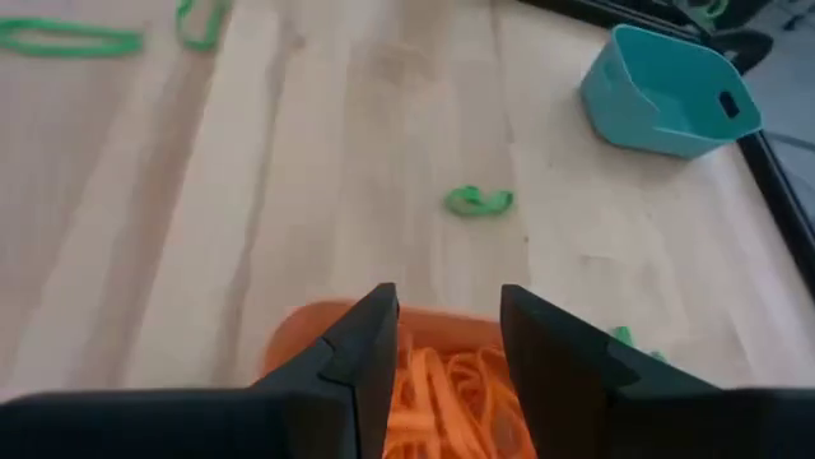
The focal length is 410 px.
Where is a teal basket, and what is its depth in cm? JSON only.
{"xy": [669, 103], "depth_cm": 44.8}
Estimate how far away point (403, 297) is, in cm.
25.7
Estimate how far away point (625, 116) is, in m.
0.36
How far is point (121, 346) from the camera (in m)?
0.20
